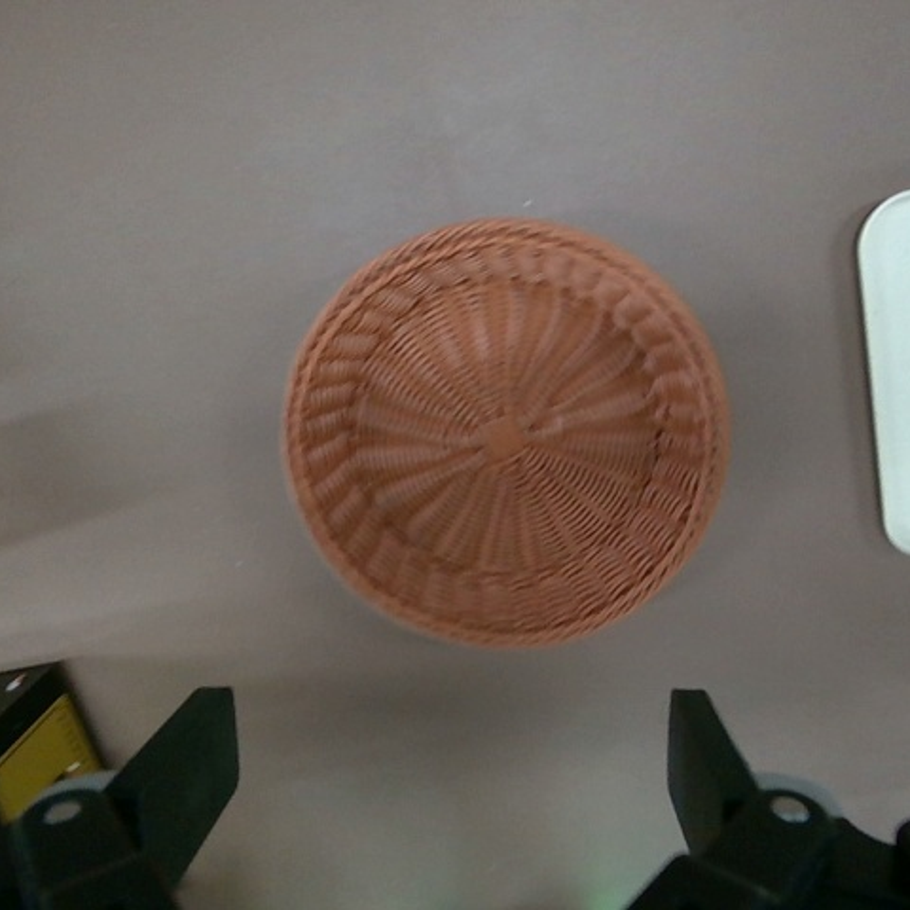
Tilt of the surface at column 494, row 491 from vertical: 88°
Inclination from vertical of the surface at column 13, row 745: 2°
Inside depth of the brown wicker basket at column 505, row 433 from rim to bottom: 0.04 metres
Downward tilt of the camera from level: 73°
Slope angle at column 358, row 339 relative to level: 56°
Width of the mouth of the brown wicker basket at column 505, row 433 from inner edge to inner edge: 0.27 metres
